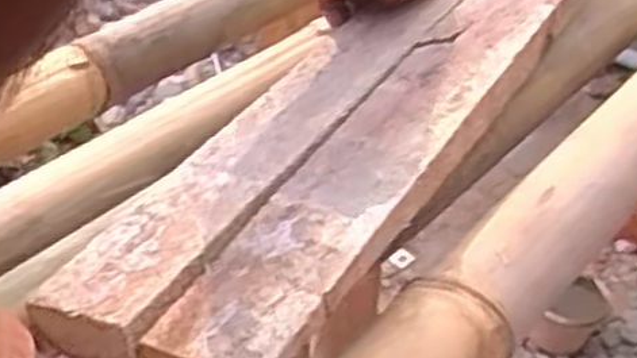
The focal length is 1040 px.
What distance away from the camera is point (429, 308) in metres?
0.518

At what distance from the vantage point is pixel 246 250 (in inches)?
19.28

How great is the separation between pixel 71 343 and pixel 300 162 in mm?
159

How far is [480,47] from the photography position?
2.178 feet

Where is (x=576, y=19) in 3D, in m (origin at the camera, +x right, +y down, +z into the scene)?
(0.201, -0.124, 0.806)

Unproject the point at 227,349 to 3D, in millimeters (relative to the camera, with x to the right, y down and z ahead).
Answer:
(-38, 72, 437)

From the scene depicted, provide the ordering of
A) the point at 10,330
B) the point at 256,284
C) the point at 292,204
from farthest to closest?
the point at 292,204 > the point at 256,284 > the point at 10,330

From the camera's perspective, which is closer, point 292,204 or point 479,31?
point 292,204

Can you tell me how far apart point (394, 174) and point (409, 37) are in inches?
5.94

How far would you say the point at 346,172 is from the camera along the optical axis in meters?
0.542

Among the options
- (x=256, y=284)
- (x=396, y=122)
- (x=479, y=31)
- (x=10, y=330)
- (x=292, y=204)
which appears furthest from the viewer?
(x=479, y=31)

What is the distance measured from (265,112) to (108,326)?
0.627 ft

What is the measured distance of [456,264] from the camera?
53.5 cm

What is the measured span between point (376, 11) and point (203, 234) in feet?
0.920

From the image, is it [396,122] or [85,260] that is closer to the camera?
[85,260]

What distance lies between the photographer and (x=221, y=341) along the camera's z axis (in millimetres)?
441

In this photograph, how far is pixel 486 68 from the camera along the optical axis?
0.646m

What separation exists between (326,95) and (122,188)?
15.1 centimetres

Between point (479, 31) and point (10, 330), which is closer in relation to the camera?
point (10, 330)

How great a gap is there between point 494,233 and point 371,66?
0.131 meters

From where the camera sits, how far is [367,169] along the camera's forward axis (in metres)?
0.545

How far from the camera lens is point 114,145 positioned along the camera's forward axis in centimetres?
67.9

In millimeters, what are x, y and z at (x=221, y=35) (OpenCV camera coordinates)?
(-82, -121, 874)
